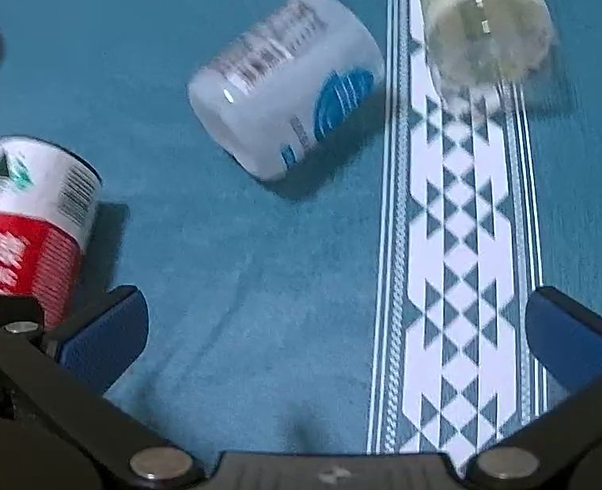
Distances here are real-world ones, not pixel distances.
Prompt: Measure the straight-line distance from the spot at pixel (436,165) to the spot at pixel (115,178).
Response: roughly 6.7 inches

Prompt: Kindly provide the distance between the spot at pixel (380,126) and the spot at pixel (544,260).
Response: roughly 4.2 inches

Prompt: Find the depth of the spot at pixel (185,109).
Response: roughly 12.6 inches

Prompt: Could you estimate how far the spot at pixel (380,126) is from the camera?
Response: roughly 11.4 inches

Prompt: Is the spot at pixel (111,183) farther from the camera than the spot at pixel (284,68), or is it the other way around?
Response: the spot at pixel (111,183)

Prompt: Please report the distance between the lens and the spot at pixel (115,178).
Response: roughly 12.2 inches

